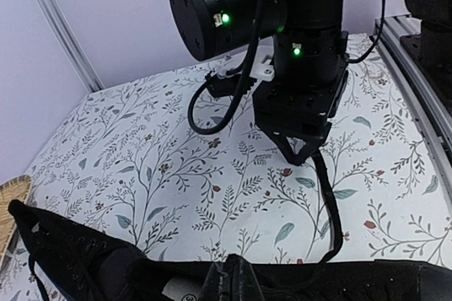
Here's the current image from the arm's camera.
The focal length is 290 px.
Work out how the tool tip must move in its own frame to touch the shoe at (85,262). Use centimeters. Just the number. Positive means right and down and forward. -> -13.7, 12.5, 8.7
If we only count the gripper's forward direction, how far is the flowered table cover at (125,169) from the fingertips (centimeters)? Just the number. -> 27.3
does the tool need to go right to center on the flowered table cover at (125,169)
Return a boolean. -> false
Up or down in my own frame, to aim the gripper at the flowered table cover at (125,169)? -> down
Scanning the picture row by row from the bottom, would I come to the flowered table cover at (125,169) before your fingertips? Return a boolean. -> false
